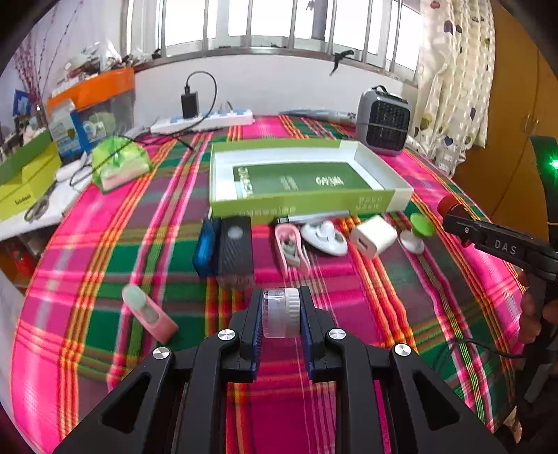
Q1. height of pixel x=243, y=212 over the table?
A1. 2.1 cm

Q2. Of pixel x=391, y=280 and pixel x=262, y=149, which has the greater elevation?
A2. Pixel x=262, y=149

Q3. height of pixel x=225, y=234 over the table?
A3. 2.1 cm

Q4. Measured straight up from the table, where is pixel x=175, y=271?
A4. 0.0 cm

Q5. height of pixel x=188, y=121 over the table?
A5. 2.4 cm

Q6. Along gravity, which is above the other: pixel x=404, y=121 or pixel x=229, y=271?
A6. Pixel x=404, y=121

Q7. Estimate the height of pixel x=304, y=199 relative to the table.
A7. 2.9 cm

